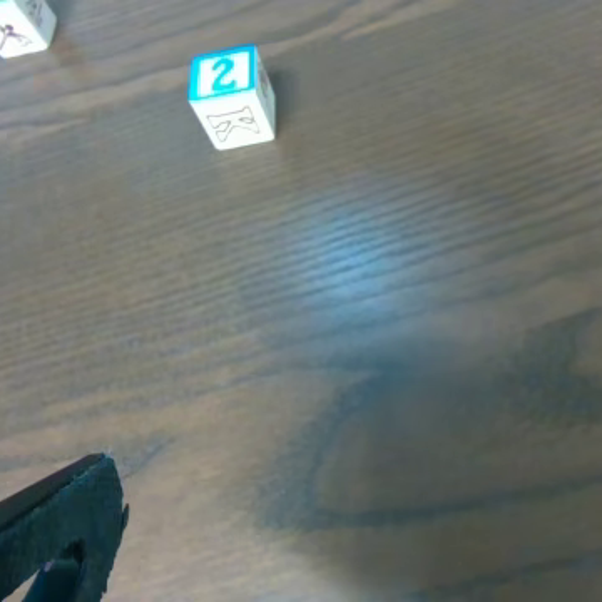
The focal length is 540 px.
### Depth reading at the white block at pixel x=15, y=24? Tell me briefly.
Looks like 0.295 m.

### Relative to the hand, does the white block at pixel x=15, y=24 fall on the left or right? Tell me briefly.
Looks like left.

